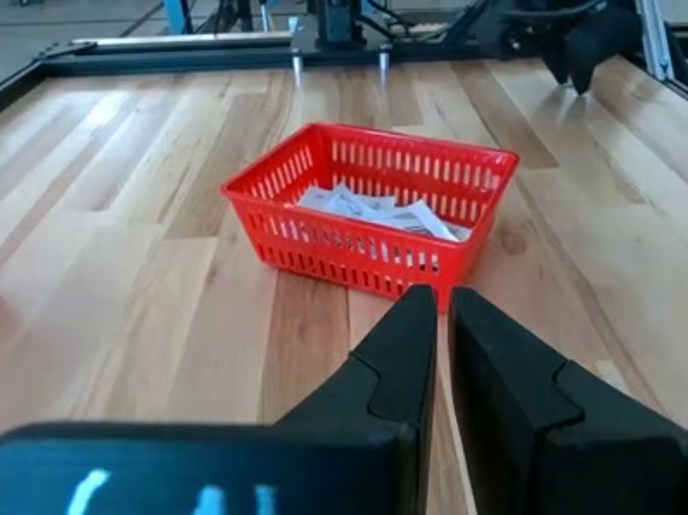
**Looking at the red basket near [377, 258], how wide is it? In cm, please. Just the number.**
15.4

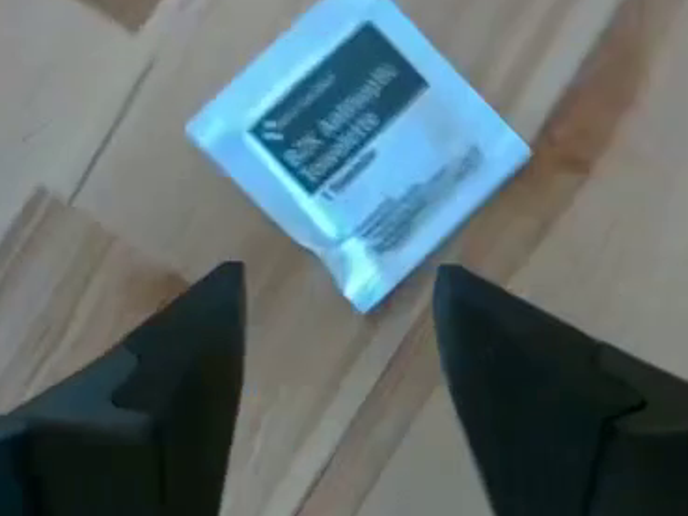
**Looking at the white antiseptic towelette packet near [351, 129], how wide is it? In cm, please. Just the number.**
5.6

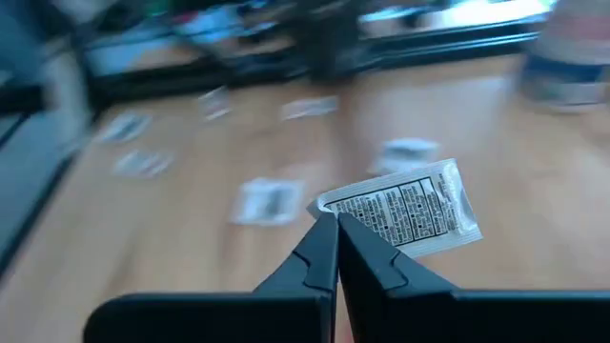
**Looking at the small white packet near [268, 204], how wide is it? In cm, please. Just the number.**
6.6

